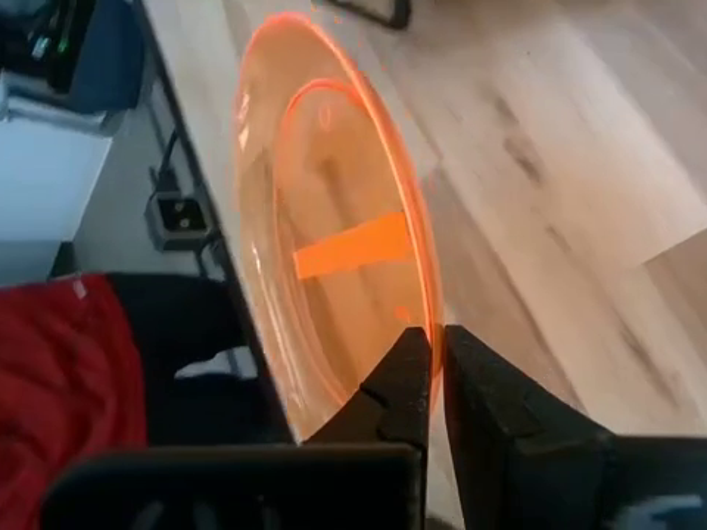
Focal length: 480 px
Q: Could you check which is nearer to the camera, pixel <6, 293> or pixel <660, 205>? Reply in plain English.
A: I'd say pixel <660, 205>.
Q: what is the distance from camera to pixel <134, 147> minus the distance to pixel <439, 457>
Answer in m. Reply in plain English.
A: 1.849 m farther.
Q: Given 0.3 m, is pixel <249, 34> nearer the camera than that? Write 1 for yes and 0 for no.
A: 0
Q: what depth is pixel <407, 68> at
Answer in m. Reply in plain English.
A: It's 0.279 m away.
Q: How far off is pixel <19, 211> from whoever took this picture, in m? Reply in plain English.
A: The camera is 2.564 m from pixel <19, 211>.
